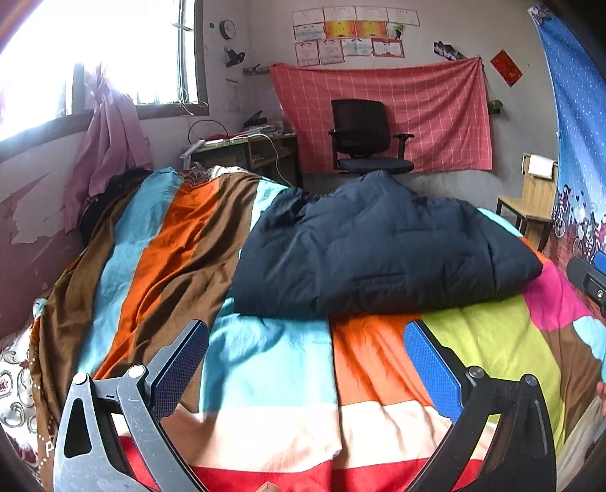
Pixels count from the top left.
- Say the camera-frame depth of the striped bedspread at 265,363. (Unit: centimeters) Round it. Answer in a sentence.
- The picture puts the striped bedspread at 265,363 at a depth of 28 cm.
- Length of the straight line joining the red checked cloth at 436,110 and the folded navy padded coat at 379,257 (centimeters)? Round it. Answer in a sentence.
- The distance from the red checked cloth at 436,110 to the folded navy padded coat at 379,257 is 195 cm.
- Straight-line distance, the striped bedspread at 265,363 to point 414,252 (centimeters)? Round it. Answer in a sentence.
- Between the striped bedspread at 265,363 and point 414,252, the distance is 25 cm.
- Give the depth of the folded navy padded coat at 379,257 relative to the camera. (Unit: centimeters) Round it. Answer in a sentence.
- The folded navy padded coat at 379,257 lies at roughly 29 cm from the camera.
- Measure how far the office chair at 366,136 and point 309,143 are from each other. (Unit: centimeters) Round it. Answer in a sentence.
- The vector from the office chair at 366,136 to point 309,143 has a length of 48 cm.
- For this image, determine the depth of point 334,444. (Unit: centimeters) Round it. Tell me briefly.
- The depth at point 334,444 is 17 cm.
